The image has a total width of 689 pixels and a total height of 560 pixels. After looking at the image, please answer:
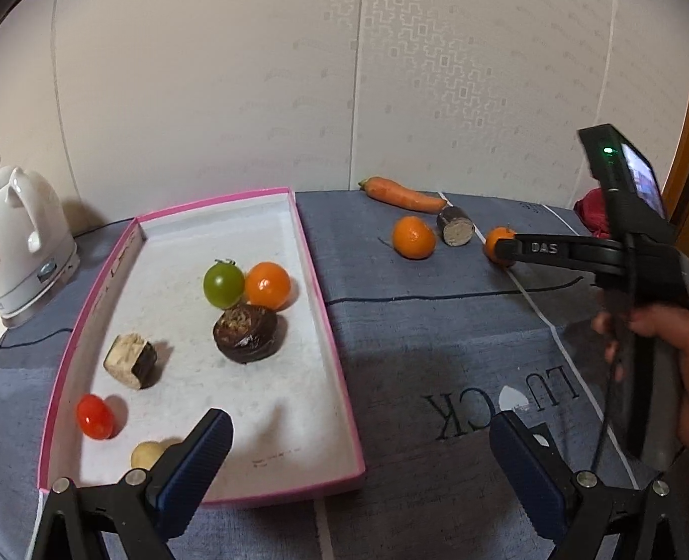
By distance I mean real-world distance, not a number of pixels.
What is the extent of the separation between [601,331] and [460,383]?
107mm

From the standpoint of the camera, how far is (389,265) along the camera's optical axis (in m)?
0.270

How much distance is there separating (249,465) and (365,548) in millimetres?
73

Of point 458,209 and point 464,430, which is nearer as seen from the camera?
point 464,430

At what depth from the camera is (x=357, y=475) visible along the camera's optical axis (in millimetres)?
106

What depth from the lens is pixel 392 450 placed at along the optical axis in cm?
14.3

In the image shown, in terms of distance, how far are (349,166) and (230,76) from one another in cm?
18.9

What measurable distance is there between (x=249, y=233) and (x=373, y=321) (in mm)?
170

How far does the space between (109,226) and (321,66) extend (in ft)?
1.147

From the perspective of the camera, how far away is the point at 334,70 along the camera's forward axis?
11.65 inches

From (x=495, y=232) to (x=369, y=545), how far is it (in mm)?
277

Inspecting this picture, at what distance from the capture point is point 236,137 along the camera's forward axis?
33.0cm

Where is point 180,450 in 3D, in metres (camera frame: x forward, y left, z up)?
(0.071, 0.049, -0.048)

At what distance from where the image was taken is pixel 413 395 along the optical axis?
0.557ft

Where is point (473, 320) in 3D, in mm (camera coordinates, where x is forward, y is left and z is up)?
(221, -99, -29)

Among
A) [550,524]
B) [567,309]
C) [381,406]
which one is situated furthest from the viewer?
[567,309]

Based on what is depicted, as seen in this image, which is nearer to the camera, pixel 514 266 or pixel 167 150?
pixel 514 266

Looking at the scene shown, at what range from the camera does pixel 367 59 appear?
0.291 m

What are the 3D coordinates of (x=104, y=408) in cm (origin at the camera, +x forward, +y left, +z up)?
(13.2, 14.8, -7.1)

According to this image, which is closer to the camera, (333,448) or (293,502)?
(293,502)

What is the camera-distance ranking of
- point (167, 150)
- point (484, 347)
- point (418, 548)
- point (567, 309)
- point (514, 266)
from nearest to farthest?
point (418, 548)
point (484, 347)
point (567, 309)
point (514, 266)
point (167, 150)

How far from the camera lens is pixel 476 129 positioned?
0.356m

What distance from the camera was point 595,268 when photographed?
0.129m
